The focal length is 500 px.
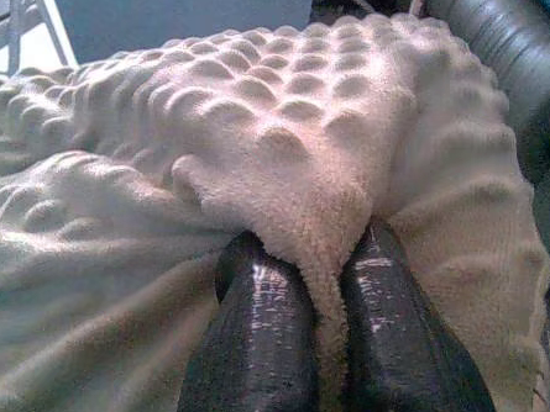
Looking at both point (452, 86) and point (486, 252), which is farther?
point (452, 86)

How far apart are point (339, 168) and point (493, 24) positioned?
118.2cm

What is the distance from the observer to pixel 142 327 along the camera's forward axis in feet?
0.33

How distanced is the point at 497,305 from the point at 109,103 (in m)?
0.12

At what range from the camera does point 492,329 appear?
0.09 meters

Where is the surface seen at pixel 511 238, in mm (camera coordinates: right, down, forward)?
(51, 7, 109)

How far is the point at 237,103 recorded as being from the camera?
11.0 centimetres

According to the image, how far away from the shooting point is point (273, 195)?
0.08m

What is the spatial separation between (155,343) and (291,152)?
0.05 meters

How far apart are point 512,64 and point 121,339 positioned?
3.528ft

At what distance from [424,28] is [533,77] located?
891 mm

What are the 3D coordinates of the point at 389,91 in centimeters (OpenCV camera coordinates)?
(2.8, -2.7, 12.1)

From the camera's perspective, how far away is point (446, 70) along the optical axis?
5.45 inches

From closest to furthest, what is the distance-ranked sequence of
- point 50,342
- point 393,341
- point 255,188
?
point 393,341, point 255,188, point 50,342

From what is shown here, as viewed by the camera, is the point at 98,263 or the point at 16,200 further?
the point at 16,200

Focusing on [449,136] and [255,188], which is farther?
[449,136]

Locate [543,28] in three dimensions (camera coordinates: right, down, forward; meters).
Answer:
(0.524, -0.346, 0.979)

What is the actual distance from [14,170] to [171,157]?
0.07 m

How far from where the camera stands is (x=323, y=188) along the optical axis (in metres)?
0.08

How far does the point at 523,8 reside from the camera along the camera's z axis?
1.06 metres

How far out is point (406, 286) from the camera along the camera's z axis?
0.07m

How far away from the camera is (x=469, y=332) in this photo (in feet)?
0.30

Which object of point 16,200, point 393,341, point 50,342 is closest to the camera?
point 393,341
